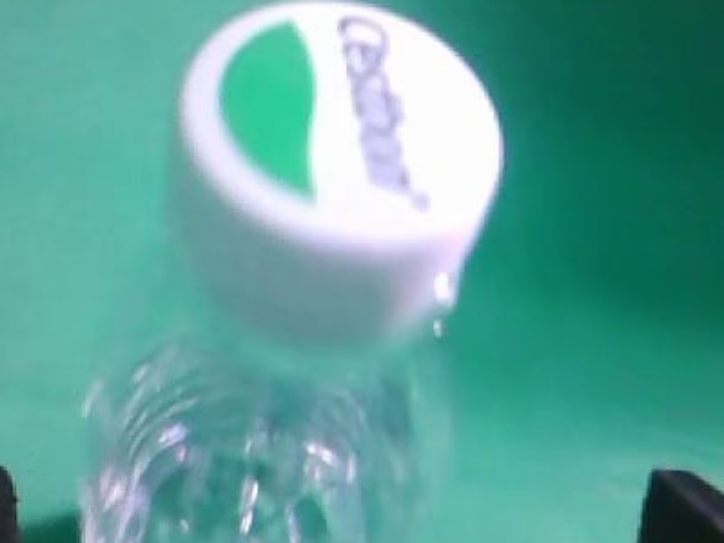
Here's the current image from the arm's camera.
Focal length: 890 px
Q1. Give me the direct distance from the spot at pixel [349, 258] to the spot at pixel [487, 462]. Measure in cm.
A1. ~19.8 cm.

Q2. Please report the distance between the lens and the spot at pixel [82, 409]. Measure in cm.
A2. ~25.1 cm.

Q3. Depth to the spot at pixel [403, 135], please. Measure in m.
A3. ~0.080 m.

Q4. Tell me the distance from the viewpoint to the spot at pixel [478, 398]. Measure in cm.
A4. ~27.2 cm.

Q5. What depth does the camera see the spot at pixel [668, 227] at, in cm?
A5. ~32.3 cm.

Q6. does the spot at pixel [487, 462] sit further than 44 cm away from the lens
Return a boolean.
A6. False

